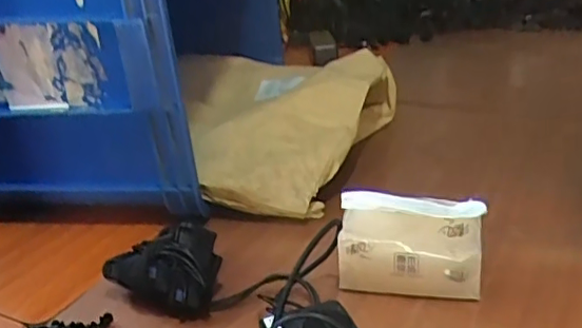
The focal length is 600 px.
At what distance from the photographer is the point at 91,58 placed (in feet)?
2.217

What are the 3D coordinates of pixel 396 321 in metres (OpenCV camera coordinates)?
(0.098, 0.145, 0.550)

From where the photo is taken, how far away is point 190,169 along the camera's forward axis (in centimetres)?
69.9

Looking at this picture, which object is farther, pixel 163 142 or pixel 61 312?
pixel 163 142

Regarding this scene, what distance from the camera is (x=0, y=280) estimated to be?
674mm

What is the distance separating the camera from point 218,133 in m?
0.800

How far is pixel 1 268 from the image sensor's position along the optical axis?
2.293 feet

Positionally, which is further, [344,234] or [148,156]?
[148,156]

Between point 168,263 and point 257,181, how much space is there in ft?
0.609

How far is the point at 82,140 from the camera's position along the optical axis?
0.708m

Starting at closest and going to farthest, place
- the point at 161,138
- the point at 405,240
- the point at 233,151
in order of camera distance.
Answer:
1. the point at 405,240
2. the point at 161,138
3. the point at 233,151

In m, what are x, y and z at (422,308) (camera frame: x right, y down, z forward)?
(0.124, 0.136, 0.564)

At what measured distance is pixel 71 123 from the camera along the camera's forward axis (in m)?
0.701

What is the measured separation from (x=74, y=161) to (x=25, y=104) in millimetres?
87

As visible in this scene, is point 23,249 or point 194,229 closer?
point 194,229

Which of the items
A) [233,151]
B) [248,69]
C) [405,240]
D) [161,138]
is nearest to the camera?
[405,240]

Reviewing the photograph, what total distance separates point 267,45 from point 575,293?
88.2cm

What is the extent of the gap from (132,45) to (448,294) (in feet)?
1.353

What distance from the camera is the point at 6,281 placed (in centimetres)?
66.8

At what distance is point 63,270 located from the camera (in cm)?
66.8

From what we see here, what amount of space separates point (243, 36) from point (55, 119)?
0.647 metres

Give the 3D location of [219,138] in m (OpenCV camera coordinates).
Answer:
(-0.093, -0.033, 0.792)

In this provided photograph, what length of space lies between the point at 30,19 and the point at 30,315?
13.06 inches
